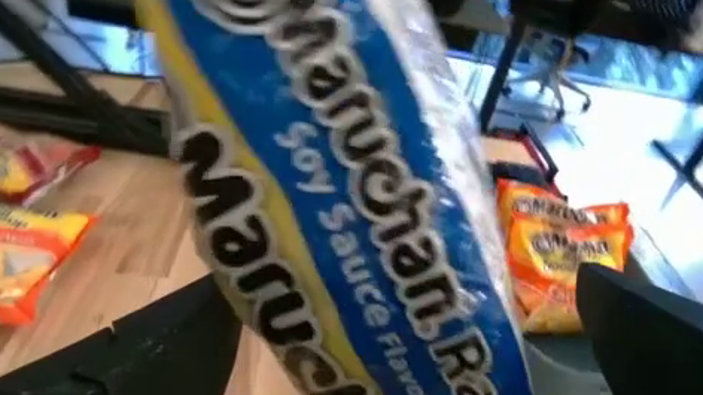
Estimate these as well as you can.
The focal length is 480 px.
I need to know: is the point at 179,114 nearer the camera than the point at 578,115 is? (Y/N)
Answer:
Y
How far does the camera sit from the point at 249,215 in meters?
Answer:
0.071 m
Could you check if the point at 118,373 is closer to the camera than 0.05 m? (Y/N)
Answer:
N
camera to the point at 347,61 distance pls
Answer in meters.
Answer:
0.067 m
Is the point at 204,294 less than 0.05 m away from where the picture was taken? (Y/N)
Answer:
N
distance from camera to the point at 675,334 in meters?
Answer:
0.075 m
